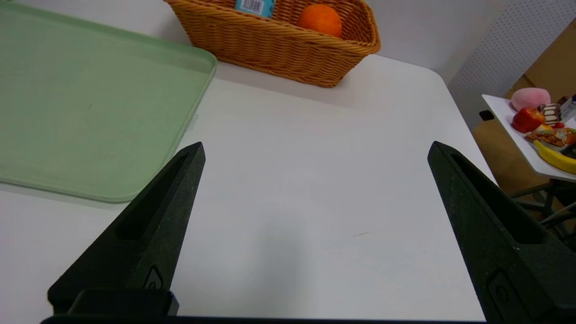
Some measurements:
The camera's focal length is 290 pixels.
The orange at (319, 19) has a depth from the camera of 42.8 cm.
distance from the green tray at (81, 99) to point (454, 178) is roughly 37.0 cm
The picture puts the green tray at (81, 99) at a depth of 32.1 cm.
From the viewpoint of this photo, point (518, 273) is 7.4 cm away.
In the real scene, the orange at (319, 19) and point (298, 256) are separated by 34.3 cm, point to point.
The picture puts point (47, 137) at a depth of 27.8 cm.
The depth of point (479, 95) is 138.0 cm.
Out of point (454, 178) and point (264, 168), the one further from the camera is point (264, 168).
